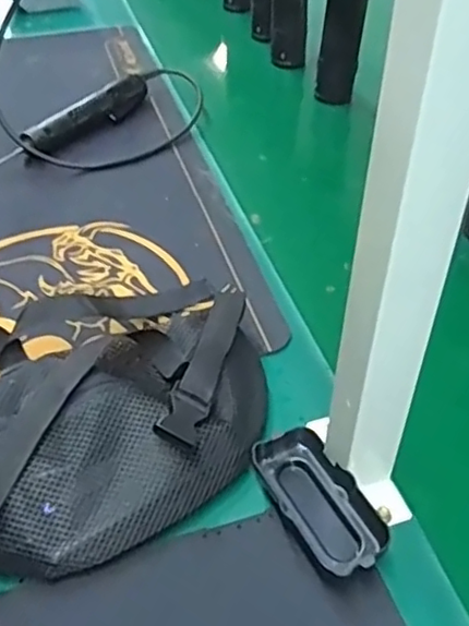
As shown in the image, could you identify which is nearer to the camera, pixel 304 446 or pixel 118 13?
pixel 304 446

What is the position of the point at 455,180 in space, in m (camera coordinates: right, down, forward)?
(0.105, -0.063, 0.324)

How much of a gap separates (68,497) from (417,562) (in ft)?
0.768

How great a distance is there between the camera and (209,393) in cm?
50.6

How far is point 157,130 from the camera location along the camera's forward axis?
88.1 centimetres

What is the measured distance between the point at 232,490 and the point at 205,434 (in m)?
0.044

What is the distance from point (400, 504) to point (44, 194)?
20.91 inches

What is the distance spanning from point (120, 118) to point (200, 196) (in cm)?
20.7

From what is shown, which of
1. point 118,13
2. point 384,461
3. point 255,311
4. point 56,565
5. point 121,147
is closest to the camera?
point 56,565

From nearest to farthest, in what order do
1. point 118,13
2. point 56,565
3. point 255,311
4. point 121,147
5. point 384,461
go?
point 56,565 → point 384,461 → point 255,311 → point 121,147 → point 118,13

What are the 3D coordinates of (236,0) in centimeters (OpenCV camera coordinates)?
(0.3, -56.6, 122.9)

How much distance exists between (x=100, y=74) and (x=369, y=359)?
0.819 m

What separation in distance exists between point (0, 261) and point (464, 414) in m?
0.517

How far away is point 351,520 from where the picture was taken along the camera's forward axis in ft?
1.525

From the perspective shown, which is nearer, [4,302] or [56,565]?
[56,565]

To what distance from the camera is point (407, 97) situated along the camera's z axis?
0.300 metres

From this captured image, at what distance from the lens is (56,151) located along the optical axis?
0.829 meters

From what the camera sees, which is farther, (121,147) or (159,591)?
(121,147)

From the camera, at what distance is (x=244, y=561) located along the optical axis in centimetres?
46.1

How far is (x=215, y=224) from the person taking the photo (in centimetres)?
73.7

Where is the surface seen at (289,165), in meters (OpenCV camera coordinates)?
(0.071, -0.192, 0.883)

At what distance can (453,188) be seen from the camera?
0.327 m

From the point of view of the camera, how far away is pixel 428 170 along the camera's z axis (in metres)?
0.316
